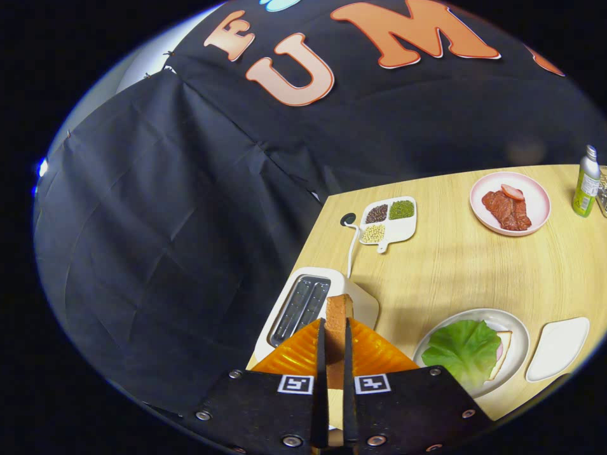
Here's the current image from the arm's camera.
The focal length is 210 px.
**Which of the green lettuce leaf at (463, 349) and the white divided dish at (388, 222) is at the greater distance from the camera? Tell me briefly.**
The white divided dish is further.

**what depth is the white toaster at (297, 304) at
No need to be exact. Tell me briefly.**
The camera is 30 cm from the white toaster at (297, 304).

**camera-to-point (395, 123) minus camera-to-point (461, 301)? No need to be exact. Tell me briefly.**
That's about 27 cm.

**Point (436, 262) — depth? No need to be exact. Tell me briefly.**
I'd estimate 36 cm.

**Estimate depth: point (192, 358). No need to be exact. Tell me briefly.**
Point (192, 358) sits about 67 cm away.

